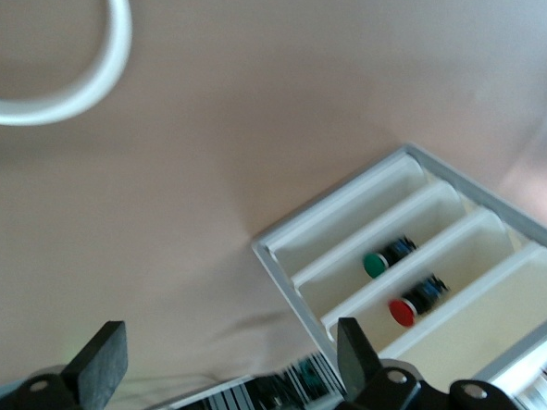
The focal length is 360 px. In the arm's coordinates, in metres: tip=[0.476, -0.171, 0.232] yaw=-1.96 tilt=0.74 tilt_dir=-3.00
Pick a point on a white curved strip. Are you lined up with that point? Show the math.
White curved strip: pixel (68, 95)
Where the gripper would land if lowered straight down: (134, 109)
Gap right in the image ~ -0.049 m
Gap up in the image ~ 0.027 m
Image right, in the arm's axes = (cos(yaw), sin(yaw)) = (cos(-1.96), sin(-1.96)) = (-0.379, -0.925)
Image up, in the arm's axes = (-sin(yaw), cos(yaw)) = (0.925, -0.379)
Move = gap right * image right + gap up * image up = -0.049 * (-0.379, -0.925) + 0.027 * (0.925, -0.379) = (0.044, 0.035) m
Goal = tip + move = (0.476, -0.171) + (0.044, 0.035) = (0.520, -0.136) m
Length of the move = sqrt(0.044**2 + 0.035**2) = 0.056 m
Lined up (within 0.02 m)? 0.056 >= 0.02, so no
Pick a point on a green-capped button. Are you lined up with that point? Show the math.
Green-capped button: pixel (379, 264)
Where the gripper would land if lowered straight down: (134, 109)
Gap right in the image ~ 0.250 m
Gap up in the image ~ -0.238 m
Image right, in the arm's axes = (cos(yaw), sin(yaw)) = (cos(-1.96), sin(-1.96)) = (-0.379, -0.925)
Image up, in the arm's axes = (-sin(yaw), cos(yaw)) = (0.925, -0.379)
Move = gap right * image right + gap up * image up = 0.250 * (-0.379, -0.925) + (-0.238) * (0.925, -0.379) = (-0.315, -0.141) m
Goal = tip + move = (0.476, -0.171) + (-0.315, -0.141) = (0.161, -0.312) m
Length of the move = sqrt((-0.315)**2 + (-0.141)**2) = 0.345 m
Lined up (within 0.02 m)? 0.345 >= 0.02, so no
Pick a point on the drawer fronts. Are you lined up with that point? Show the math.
Drawer fronts: pixel (439, 243)
Where the gripper would land if lowered straight down: (134, 109)
Gap right in the image ~ 0.295 m
Gap up in the image ~ -0.179 m
Image right, in the arm's axes = (cos(yaw), sin(yaw)) = (cos(-1.96), sin(-1.96)) = (-0.379, -0.925)
Image up, in the arm's axes = (-sin(yaw), cos(yaw)) = (0.925, -0.379)
Move = gap right * image right + gap up * image up = 0.295 * (-0.379, -0.925) + (-0.179) * (0.925, -0.379) = (-0.277, -0.205) m
Goal = tip + move = (0.476, -0.171) + (-0.277, -0.205) = (0.199, -0.376) m
Length of the move = sqrt((-0.277)**2 + (-0.205)**2) = 0.345 m
Lined up (within 0.02 m)? 0.345 >= 0.02, so no
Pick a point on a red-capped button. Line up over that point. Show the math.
Red-capped button: pixel (404, 311)
Where the gripper would land if lowered straight down: (134, 109)
Gap right in the image ~ 0.245 m
Gap up in the image ~ -0.260 m
Image right, in the arm's axes = (cos(yaw), sin(yaw)) = (cos(-1.96), sin(-1.96)) = (-0.379, -0.925)
Image up, in the arm's axes = (-sin(yaw), cos(yaw)) = (0.925, -0.379)
Move = gap right * image right + gap up * image up = 0.245 * (-0.379, -0.925) + (-0.260) * (0.925, -0.379) = (-0.333, -0.128) m
Goal = tip + move = (0.476, -0.171) + (-0.333, -0.128) = (0.143, -0.299) m
Length of the move = sqrt((-0.333)**2 + (-0.128)**2) = 0.357 m
Lined up already (within 0.02 m)? 0.357 >= 0.02, so no
